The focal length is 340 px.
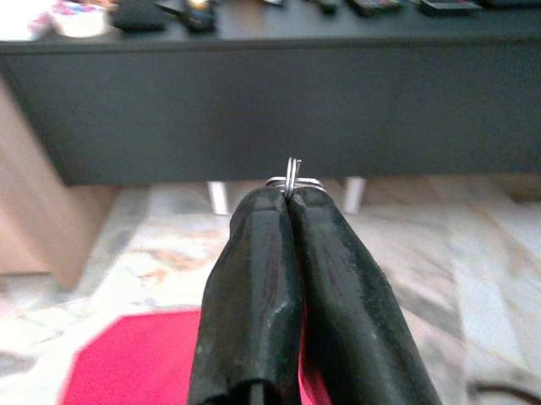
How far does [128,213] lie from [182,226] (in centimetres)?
18.8

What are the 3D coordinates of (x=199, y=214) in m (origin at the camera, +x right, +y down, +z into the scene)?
(-0.206, 0.049, 1.070)

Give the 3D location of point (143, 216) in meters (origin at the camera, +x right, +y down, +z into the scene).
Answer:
(-0.383, 0.054, 1.069)

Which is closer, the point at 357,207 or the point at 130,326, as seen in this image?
the point at 130,326

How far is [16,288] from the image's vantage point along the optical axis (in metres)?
0.891

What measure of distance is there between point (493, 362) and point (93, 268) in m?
1.010

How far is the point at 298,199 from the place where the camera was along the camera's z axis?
8.3cm

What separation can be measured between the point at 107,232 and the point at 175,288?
30.7 cm

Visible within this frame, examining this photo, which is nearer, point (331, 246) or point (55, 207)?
point (331, 246)

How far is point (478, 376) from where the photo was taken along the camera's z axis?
72.1 centimetres

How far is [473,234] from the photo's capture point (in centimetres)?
97.8

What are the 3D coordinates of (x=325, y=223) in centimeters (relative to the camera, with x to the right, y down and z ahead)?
(1.3, 0.5, 7.0)

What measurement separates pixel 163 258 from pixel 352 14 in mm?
768

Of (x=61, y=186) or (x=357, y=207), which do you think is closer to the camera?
(x=61, y=186)

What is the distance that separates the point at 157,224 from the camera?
1046 mm

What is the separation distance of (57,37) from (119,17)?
0.391 ft

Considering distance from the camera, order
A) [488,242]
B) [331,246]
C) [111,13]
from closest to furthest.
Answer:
1. [331,246]
2. [111,13]
3. [488,242]

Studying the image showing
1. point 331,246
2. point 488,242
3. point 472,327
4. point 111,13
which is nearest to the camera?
point 331,246

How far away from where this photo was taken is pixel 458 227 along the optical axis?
99.8 centimetres

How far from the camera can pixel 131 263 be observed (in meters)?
0.943

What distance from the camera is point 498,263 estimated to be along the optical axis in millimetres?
909

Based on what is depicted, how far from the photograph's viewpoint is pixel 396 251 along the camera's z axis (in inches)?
36.92

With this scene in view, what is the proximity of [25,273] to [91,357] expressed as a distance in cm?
66.8
